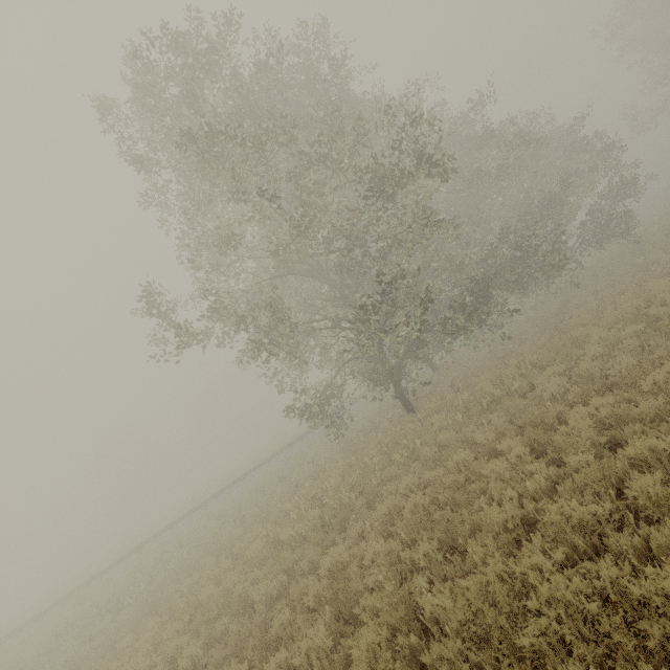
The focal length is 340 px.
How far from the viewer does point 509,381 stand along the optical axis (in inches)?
449

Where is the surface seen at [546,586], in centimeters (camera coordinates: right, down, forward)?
(232, 276, 367)

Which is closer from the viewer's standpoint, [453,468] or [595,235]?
[453,468]

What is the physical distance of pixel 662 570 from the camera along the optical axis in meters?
3.67

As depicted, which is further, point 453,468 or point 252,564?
point 252,564

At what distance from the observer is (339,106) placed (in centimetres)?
1404

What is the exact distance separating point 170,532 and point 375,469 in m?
20.1

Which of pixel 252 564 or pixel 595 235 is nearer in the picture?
pixel 252 564

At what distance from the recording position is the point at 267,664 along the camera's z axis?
18.5ft

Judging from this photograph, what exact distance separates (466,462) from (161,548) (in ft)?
68.5

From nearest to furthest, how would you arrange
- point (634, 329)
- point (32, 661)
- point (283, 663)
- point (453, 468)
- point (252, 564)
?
point (283, 663), point (453, 468), point (634, 329), point (252, 564), point (32, 661)

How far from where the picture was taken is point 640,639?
3.09m

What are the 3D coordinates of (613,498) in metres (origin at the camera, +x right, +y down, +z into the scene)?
(4.06, 2.38, 4.87)

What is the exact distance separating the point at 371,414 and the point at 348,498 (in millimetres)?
12221

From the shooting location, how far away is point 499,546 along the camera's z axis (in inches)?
203

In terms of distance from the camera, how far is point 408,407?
1482 centimetres

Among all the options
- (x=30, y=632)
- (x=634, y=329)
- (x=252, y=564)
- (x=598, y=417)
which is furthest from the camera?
(x=30, y=632)

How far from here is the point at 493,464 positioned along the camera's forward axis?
6.74 m

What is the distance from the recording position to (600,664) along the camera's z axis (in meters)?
3.21

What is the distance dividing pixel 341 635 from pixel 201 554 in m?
10.8
